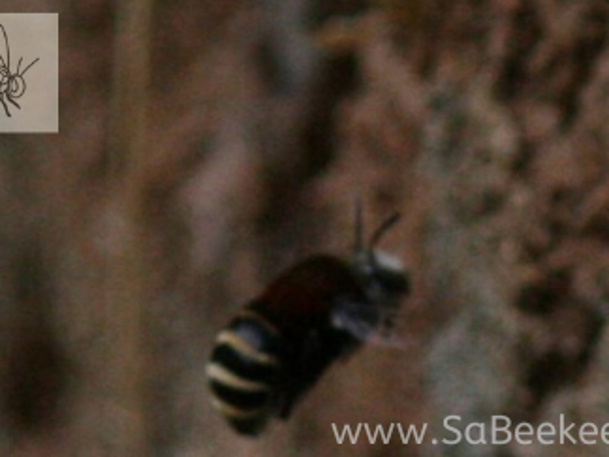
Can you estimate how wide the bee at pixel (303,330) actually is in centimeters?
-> 0.5 centimetres.
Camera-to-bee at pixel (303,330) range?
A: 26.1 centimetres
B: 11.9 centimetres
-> B
